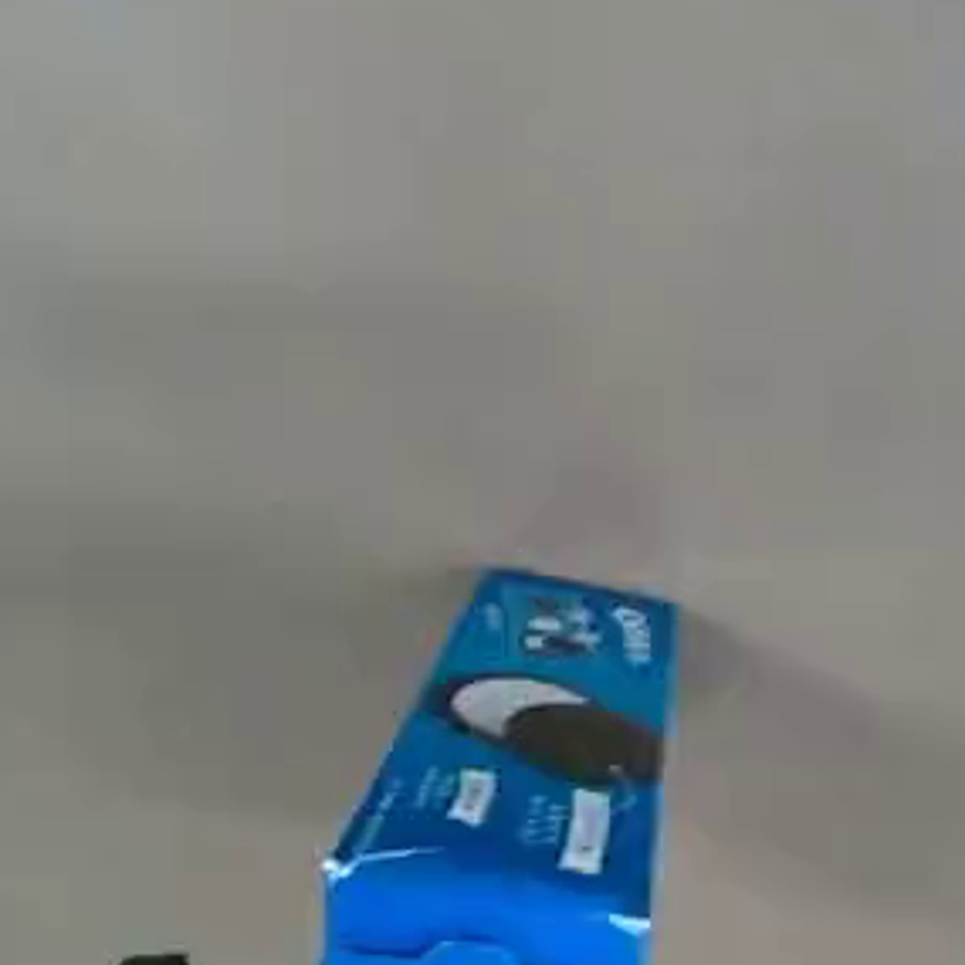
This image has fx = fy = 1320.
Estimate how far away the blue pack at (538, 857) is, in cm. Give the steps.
Real span: about 6.0 cm
Edges: (339, 837), (653, 870)
Span in the image = sqrt((653 - 339)^2 + (870 - 837)^2) = 316 px
Depth = focal length * real span / span in the image = 1320 * 6.0 / 316 = 25.1 cm
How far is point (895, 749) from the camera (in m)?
0.414
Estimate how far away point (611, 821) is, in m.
0.267
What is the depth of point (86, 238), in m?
0.388
